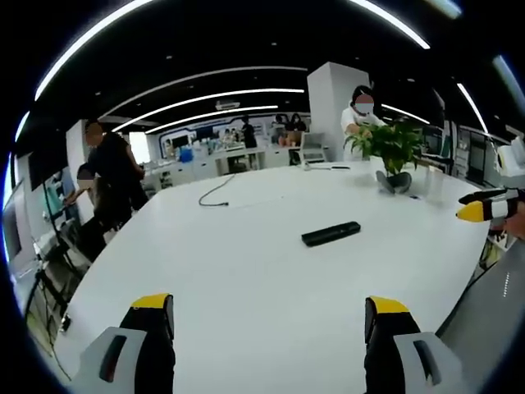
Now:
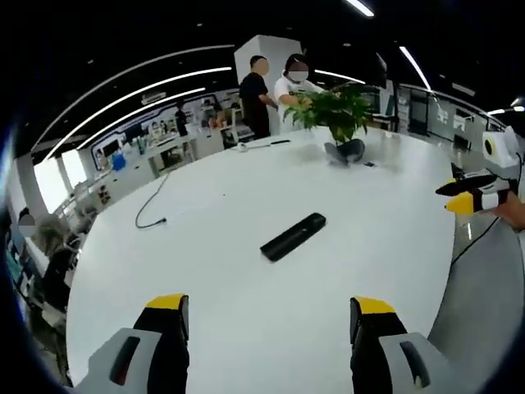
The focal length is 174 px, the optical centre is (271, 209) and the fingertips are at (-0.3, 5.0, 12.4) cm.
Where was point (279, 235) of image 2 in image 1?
[319, 230]
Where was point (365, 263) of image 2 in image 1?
[385, 267]
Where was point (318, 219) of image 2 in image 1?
[354, 226]
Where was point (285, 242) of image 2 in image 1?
[322, 236]
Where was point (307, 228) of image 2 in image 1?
[343, 230]
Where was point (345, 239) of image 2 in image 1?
[373, 246]
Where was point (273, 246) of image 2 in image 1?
[312, 237]
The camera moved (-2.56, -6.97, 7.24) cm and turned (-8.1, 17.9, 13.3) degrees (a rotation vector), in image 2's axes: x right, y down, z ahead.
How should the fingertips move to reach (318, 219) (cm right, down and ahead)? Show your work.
Match in image 1: (354, 226)
Lens distortion: small
With the camera's turn undone = (354, 226) rotated by (8.1, -17.9, -13.3) degrees = (293, 189)
Parallax in y = 189 - 219 = -30 px
Pixels from centre = 189 - 209 = -20 px
Depth = (focal length * move down - pixels from centre * move ahead) / parallax = (174 * (-6.97) - (-20) * 7.24) / (-30) = (-1212.78 - (-144.8)) / (-30) = -1067.98 / (-30) = 35.6 cm
Right of the camera ~ 10.0 cm
Down from the camera ~ 2.1 cm
From the fingertips = (right, down, depth) - fingertips = (10.0, 2.1, 35.6) - (-0.3, 5.0, 12.4) = (10.3, -2.9, 23.2) cm
Would closing now pinch that exact spot? no
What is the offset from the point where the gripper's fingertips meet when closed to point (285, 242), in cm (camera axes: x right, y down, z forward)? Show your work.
Match in image 1: (322, 236)
Lens distortion: small
With the camera's turn undone = (322, 236) rotated by (8.1, -17.9, -13.3) degrees = (268, 205)
Parallax in y = 205 - 242 = -37 px
Pixels from centre = 205 - 209 = -4 px
Depth = (focal length * move down - pixels from centre * move ahead) / parallax = (174 * (-6.97) - (-4) * 7.24) / (-37) = (-1212.78 - (-28.96)) / (-37) = -1183.82 / (-37) = 32.0 cm
Right of the camera = (x - centre x) * depth / focal length = (285 - 271) * 32.0 / 174 = 2.6 cm
Down from the camera = (y - centre y) * depth / focal length = (242 - 209) * 32.0 / 174 = 6.1 cm
From the fingertips = (right, down, depth) - fingertips = (2.6, 6.1, 32.0) - (-0.3, 5.0, 12.4) = (2.9, 1.1, 19.6) cm
Would closing now pinch that exact spot? no
